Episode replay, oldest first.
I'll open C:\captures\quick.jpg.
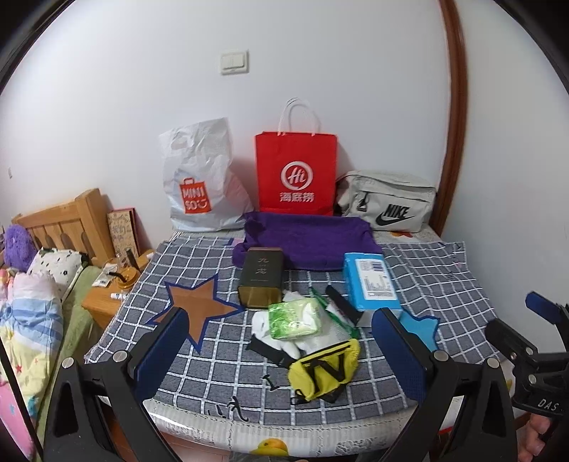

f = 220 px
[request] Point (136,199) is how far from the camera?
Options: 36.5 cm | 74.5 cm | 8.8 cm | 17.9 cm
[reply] 74.5 cm
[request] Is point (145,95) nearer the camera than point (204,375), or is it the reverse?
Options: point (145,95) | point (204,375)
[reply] point (204,375)
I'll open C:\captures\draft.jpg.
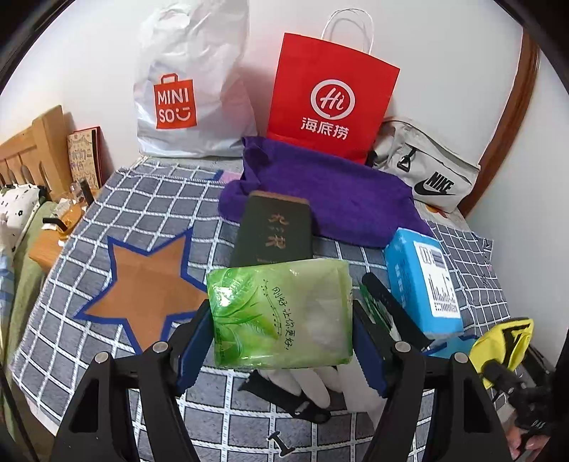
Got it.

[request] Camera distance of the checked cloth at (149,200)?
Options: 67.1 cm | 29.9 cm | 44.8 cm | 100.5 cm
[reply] 29.9 cm
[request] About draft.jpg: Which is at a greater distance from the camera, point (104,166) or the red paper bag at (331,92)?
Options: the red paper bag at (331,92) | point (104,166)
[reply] point (104,166)
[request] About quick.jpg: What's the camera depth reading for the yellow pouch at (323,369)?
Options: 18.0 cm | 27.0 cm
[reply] 27.0 cm
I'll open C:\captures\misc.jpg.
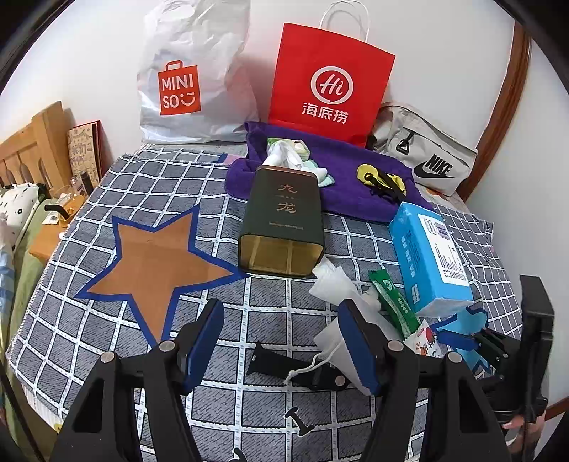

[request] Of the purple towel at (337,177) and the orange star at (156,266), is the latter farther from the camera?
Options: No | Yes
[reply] No
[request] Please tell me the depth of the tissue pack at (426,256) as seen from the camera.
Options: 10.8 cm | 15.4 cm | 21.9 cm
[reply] 21.9 cm
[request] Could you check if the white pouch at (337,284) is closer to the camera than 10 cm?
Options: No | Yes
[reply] No
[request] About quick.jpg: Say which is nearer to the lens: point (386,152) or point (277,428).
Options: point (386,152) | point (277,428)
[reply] point (277,428)
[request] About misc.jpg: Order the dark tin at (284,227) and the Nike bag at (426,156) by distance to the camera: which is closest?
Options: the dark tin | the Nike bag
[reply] the dark tin
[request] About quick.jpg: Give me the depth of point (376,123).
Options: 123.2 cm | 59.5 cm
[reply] 59.5 cm
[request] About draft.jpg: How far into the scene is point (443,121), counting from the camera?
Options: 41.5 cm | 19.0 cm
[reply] 41.5 cm
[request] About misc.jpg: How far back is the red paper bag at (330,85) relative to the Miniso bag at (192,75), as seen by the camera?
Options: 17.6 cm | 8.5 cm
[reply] 8.5 cm
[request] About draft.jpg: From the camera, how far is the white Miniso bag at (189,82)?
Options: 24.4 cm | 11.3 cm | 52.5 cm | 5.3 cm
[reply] 24.4 cm
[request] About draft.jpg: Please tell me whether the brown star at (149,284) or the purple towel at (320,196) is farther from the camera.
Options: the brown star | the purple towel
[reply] the purple towel
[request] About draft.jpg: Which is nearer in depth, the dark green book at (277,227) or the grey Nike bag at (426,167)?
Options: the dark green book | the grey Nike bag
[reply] the dark green book
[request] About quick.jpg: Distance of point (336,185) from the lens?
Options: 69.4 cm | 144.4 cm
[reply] 69.4 cm
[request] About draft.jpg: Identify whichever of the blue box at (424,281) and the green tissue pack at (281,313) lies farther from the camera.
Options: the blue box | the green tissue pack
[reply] the blue box
